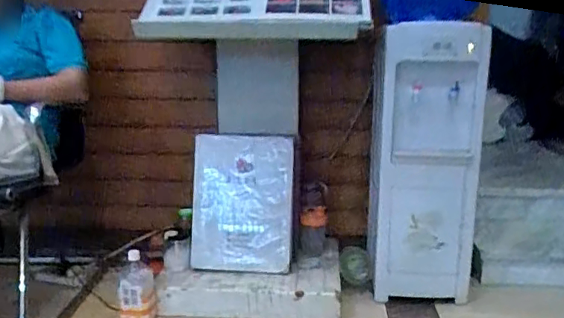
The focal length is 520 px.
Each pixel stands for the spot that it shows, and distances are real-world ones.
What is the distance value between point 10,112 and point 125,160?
2.340 ft

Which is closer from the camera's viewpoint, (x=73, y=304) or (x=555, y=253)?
(x=73, y=304)

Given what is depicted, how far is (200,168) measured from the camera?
1.660 metres

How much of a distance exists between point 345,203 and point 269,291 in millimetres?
656

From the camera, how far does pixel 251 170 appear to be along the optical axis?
1.722 metres

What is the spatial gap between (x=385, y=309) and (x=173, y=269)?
0.671 meters

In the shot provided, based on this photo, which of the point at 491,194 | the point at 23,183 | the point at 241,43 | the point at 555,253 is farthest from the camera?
the point at 491,194

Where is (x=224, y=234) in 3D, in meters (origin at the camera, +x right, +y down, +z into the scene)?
(-0.185, 0.241, 1.685)

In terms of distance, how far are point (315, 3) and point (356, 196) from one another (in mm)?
796

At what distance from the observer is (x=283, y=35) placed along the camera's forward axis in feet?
5.038

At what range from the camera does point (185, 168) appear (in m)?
1.861

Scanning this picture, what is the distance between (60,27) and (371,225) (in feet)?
3.810

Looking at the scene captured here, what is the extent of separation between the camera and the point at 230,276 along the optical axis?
1.607 meters

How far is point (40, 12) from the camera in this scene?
3.942 feet

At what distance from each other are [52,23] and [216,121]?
92.1 centimetres

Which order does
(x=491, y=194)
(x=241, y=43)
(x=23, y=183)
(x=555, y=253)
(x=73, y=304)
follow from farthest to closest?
(x=491, y=194), (x=555, y=253), (x=73, y=304), (x=241, y=43), (x=23, y=183)

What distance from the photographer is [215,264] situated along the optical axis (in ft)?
5.357

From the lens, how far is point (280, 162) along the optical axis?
173.5 cm

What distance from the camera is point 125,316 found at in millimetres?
1459

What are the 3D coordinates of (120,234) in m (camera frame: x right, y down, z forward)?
(-0.607, 0.285, 1.977)

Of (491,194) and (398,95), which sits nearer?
(398,95)

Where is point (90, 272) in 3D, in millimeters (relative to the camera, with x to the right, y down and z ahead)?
(-613, 362, 1686)

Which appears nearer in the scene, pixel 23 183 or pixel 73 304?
pixel 23 183
